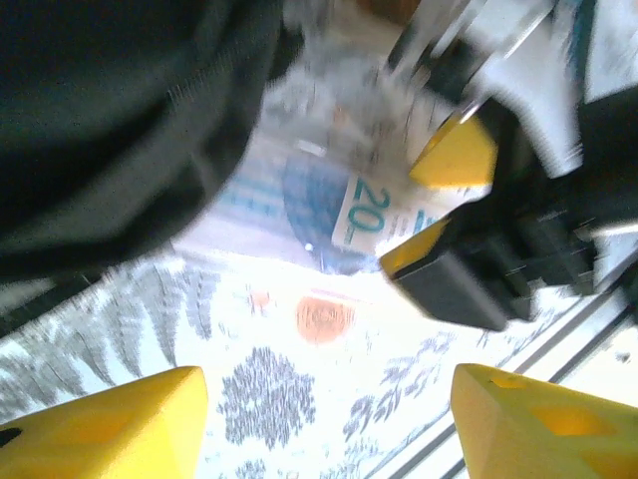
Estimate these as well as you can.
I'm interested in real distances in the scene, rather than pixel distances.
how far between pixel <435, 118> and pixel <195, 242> 17.7 cm
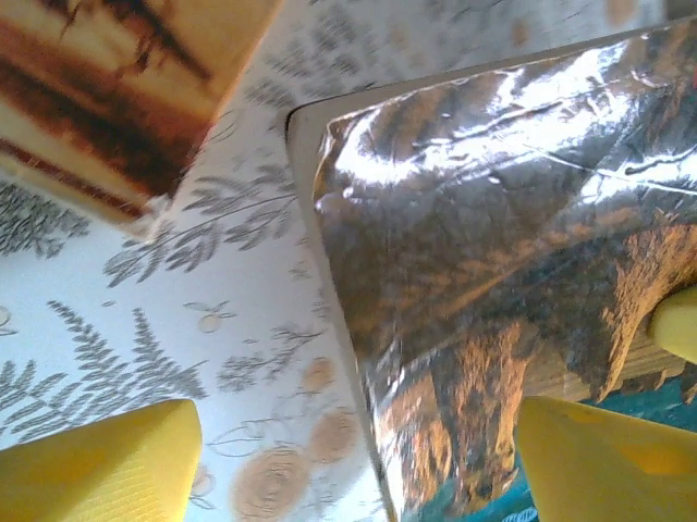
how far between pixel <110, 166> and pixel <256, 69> 8.5 cm
